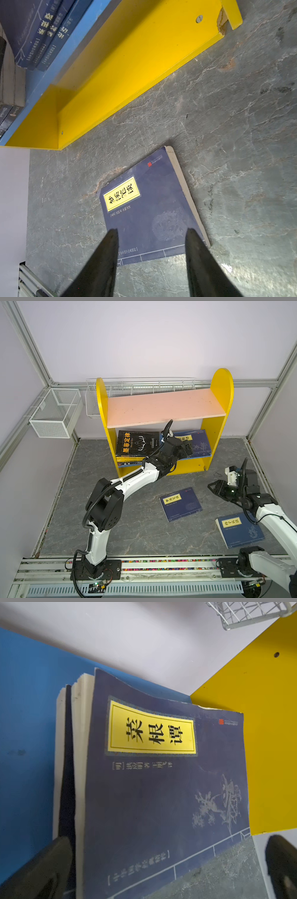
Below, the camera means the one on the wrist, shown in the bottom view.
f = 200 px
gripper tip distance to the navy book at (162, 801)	58mm
